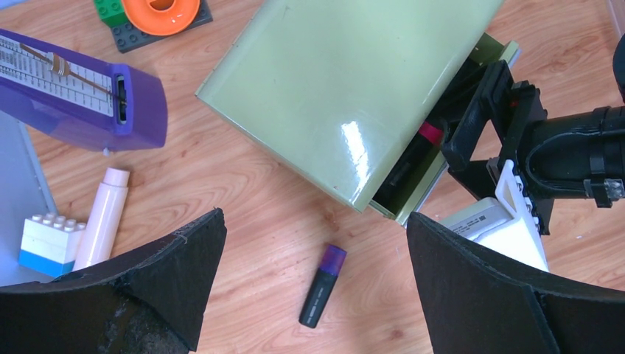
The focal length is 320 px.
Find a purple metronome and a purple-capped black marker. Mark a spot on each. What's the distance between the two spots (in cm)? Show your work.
Purple metronome: at (74, 96), depth ≈ 29.4 cm
Purple-capped black marker: at (323, 286), depth ≈ 39.4 cm
Difference across the image ≈ 31.4 cm
Depth difference = 39.4 - 29.4 = 10.0 cm
Straight-line distance = √(difference across the image² + depth difference²) = √(31.4² + 10.0²) = 33.0 cm
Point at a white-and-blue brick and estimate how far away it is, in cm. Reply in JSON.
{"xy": [50, 240], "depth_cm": 37.2}
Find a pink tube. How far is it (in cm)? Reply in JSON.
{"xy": [103, 217], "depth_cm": 38.2}
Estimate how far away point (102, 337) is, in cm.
6.4
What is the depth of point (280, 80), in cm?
22.2
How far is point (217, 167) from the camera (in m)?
0.41
